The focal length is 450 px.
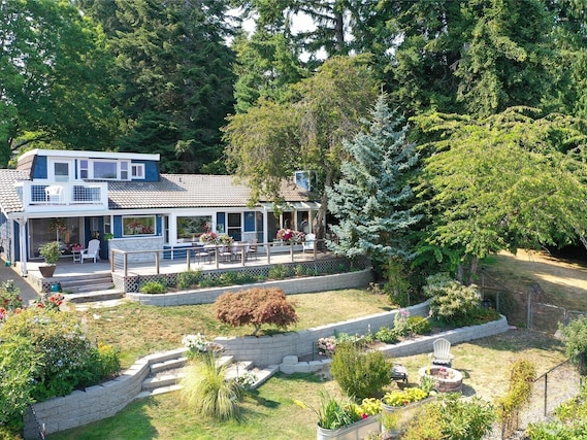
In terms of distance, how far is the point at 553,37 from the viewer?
96.4ft

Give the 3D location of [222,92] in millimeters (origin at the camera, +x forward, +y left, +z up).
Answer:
(37010, 5768, 10395)

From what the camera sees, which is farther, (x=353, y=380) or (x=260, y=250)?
(x=260, y=250)

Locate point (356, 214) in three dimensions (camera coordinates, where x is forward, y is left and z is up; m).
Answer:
(18.88, -2.64, 0.22)

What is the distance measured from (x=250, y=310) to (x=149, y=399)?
3.37 metres

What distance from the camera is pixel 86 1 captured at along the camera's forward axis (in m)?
45.2

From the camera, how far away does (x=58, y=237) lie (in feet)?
71.5

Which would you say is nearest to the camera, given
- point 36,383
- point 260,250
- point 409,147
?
point 36,383

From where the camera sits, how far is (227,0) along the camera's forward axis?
2968cm

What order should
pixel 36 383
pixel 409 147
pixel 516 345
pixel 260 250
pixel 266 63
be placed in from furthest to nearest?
pixel 266 63 > pixel 260 250 > pixel 409 147 > pixel 516 345 > pixel 36 383

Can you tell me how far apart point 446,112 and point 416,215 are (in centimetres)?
642

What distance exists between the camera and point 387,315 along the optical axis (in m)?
16.1

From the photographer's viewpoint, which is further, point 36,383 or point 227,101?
point 227,101

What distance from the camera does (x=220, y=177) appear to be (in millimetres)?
26473

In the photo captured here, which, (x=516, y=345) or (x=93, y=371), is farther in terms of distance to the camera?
(x=516, y=345)

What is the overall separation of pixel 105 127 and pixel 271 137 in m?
23.5

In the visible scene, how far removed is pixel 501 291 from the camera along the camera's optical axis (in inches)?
750

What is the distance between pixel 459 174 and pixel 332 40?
45.7ft

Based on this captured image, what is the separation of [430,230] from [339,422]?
11.4m

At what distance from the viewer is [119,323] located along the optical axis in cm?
1356

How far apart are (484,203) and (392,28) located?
11.0 metres

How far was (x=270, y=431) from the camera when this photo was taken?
366 inches

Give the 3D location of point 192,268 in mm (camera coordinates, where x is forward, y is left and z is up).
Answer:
(17960, 3970, -1908)
